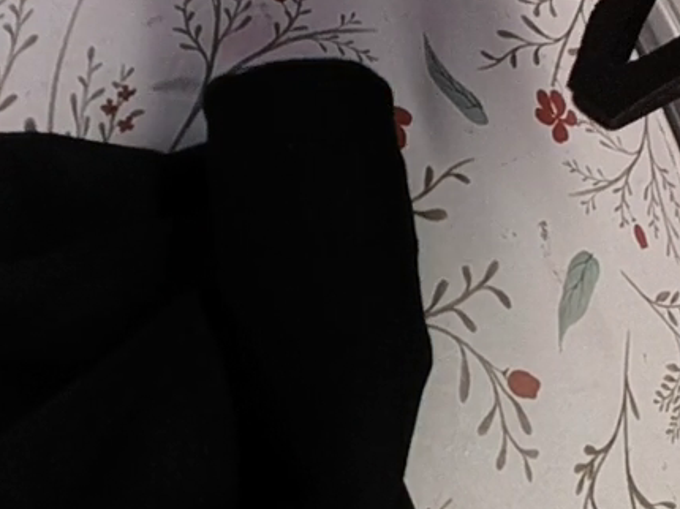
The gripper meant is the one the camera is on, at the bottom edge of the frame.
the black fabric at (200, 454) distance (gripper tips) (inches): 1
